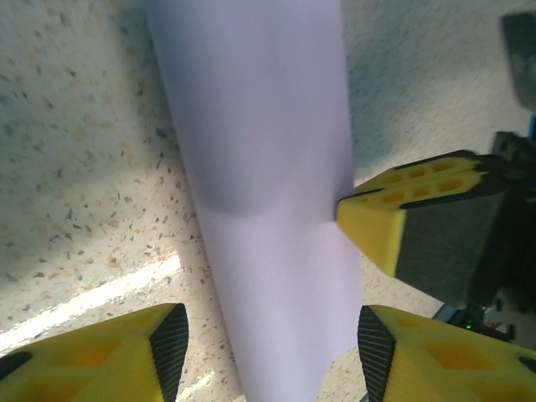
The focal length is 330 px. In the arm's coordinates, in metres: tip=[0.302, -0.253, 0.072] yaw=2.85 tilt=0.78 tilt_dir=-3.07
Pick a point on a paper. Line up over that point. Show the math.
Paper: pixel (254, 73)
Where the gripper would land: (174, 258)
Gap right in the image ≈ 0.022 m
Gap up in the image ≈ 0.073 m
Image right, in the arm's axes = (cos(yaw), sin(yaw)) = (cos(2.85), sin(2.85)) = (-0.958, 0.287)
Image up, in the arm's axes = (-sin(yaw), cos(yaw)) = (-0.287, -0.958)
Move = gap right × image right + gap up × image up = 0.022 × (-0.958, 0.287) + 0.073 × (-0.287, -0.958) = (-0.042, -0.064) m
Goal = tip + move = (0.302, -0.253) + (-0.042, -0.064) = (0.260, -0.317) m
Length of the move = √((-0.042)² + (-0.064)²) = 0.077 m
Lined up before the move (within 0.02 m)? 0.077 ≥ 0.02, so no
